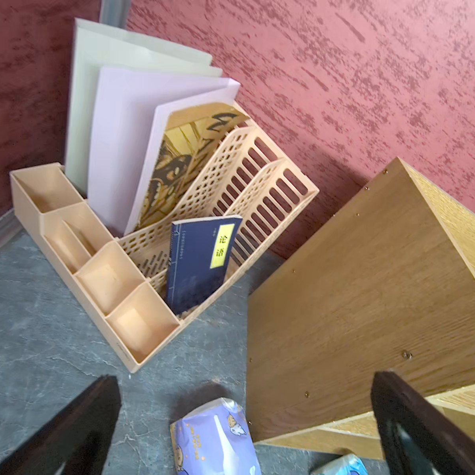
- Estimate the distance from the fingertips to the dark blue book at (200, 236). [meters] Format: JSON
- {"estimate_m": 0.362}
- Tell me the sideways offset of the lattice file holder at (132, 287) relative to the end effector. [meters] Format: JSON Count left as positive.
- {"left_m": 0.187}
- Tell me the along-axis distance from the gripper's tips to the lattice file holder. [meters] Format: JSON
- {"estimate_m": 0.291}
